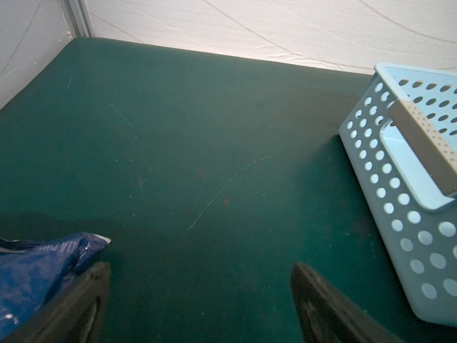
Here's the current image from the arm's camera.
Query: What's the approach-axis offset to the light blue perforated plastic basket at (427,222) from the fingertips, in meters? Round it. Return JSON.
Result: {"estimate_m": 0.04}
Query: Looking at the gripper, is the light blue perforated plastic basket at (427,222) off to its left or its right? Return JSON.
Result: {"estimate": "right"}
